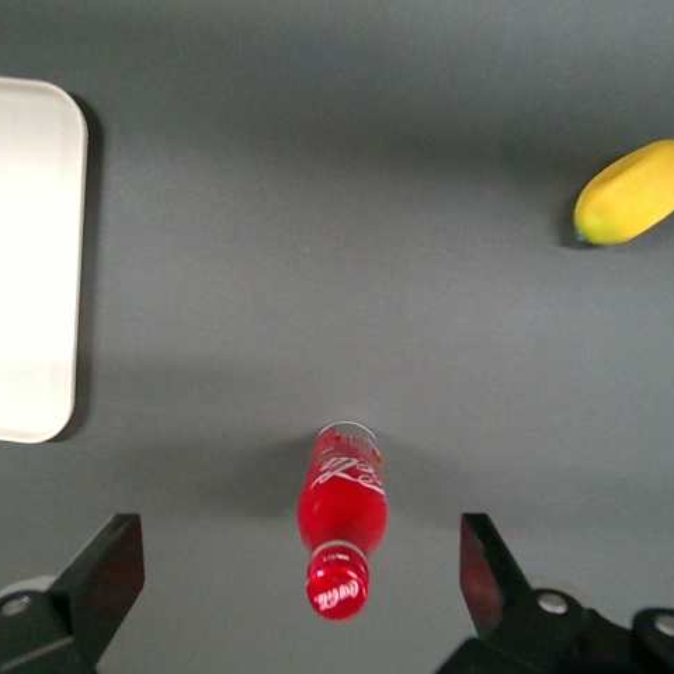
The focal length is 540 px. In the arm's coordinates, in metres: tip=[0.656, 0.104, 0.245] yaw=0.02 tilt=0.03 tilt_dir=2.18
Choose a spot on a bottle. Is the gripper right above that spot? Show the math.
Bottle: at (343, 511)
Going straight down, the gripper lands at: (325, 373)
Error right in the image ≈ 0.012 m
Error up in the image ≈ -0.048 m
Image right, in the arm's axes = (cos(yaw), sin(yaw)) = (cos(0.02), sin(0.02)) = (1.000, 0.020)
Image up, in the arm's axes = (-sin(yaw), cos(yaw)) = (-0.020, 1.000)
Move = error right × image right + error up × image up = 0.012 × (1.000, 0.020) + (-0.048) × (-0.020, 1.000) = (0.013, -0.048) m
Target = tip + move = (0.656, 0.104) + (0.013, -0.048) = (0.669, 0.056) m
Distance to move = √(0.013² + (-0.048)²) = 0.050 m
Lined up (within 0.02 m)? 0.050 ≥ 0.02, so no
